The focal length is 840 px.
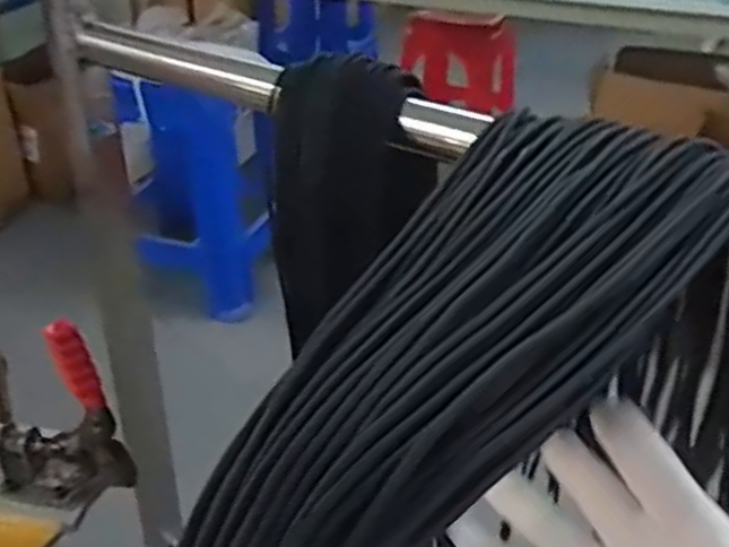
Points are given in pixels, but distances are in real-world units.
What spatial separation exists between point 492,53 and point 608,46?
1.135ft

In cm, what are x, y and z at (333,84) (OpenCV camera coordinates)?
(-2.2, -13.4, 59.8)

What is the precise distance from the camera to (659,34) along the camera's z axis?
7.489ft

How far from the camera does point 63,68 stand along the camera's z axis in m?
0.761

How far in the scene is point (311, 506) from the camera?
0.770 feet

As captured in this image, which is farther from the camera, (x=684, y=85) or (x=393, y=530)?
(x=684, y=85)

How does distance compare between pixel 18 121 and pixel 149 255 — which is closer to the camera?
pixel 149 255

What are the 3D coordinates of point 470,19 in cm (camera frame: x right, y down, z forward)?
(31.8, -76.2, 255.1)

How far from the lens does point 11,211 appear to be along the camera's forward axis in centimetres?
239.1

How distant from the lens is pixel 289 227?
61.9 cm

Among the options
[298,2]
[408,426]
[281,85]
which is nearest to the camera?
[408,426]

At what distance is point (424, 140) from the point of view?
597 millimetres

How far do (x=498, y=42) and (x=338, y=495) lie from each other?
2409 mm

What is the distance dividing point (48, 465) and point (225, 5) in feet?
7.327

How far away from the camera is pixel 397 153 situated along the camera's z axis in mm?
594

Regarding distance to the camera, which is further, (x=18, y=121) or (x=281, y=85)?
(x=18, y=121)

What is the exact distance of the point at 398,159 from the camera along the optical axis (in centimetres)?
59.6

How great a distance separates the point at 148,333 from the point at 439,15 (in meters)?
1.357

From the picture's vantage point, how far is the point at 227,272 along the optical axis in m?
1.993

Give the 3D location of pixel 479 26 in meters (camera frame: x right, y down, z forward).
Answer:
(0.341, -0.732, 2.519)

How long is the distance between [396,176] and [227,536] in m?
0.395

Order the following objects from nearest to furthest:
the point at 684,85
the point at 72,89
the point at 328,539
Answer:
1. the point at 328,539
2. the point at 72,89
3. the point at 684,85

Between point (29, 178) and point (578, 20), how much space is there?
168.0 centimetres
